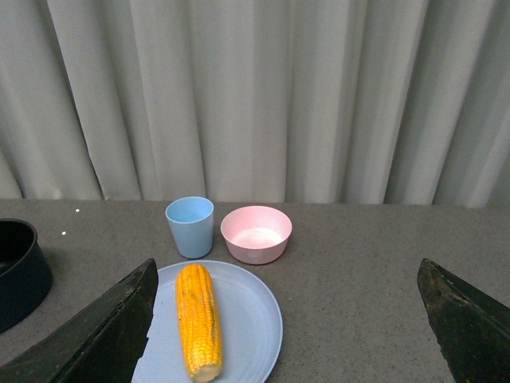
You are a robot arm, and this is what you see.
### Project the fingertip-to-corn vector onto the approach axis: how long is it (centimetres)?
18.9

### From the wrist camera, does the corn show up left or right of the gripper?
left

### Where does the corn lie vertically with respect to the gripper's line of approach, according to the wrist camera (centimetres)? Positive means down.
24.1

